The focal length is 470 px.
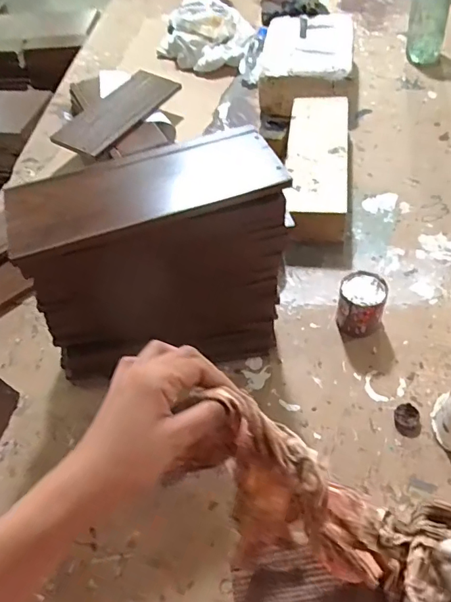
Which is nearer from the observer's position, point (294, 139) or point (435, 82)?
point (294, 139)

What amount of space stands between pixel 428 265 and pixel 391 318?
129 mm

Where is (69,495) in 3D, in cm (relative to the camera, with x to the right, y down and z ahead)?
(-9.8, 12.2, 29.4)

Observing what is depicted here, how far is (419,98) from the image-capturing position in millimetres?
1055

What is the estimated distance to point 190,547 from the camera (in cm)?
53.4

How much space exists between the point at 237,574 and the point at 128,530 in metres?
0.158

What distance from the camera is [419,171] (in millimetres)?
909

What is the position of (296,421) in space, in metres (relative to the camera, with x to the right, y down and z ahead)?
(0.094, 0.160, 0.622)

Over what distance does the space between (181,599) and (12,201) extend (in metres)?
0.458

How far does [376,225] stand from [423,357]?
0.275 metres

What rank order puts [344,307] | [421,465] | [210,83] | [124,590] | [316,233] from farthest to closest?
[210,83]
[316,233]
[344,307]
[421,465]
[124,590]

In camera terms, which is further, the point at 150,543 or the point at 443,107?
the point at 443,107

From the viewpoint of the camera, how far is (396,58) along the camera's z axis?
46.27 inches

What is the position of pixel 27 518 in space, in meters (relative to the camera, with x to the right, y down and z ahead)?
(-0.124, 0.135, 0.291)

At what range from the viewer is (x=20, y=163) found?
99.3 centimetres

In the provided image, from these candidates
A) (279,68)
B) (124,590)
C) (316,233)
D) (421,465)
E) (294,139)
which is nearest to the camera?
(124,590)

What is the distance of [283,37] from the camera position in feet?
3.591

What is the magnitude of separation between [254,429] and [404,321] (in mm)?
429

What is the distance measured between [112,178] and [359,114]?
2.324 ft

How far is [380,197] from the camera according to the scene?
2.874ft

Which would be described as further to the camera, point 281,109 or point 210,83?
point 210,83

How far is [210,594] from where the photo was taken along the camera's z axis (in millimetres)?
504

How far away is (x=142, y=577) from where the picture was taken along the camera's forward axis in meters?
0.524
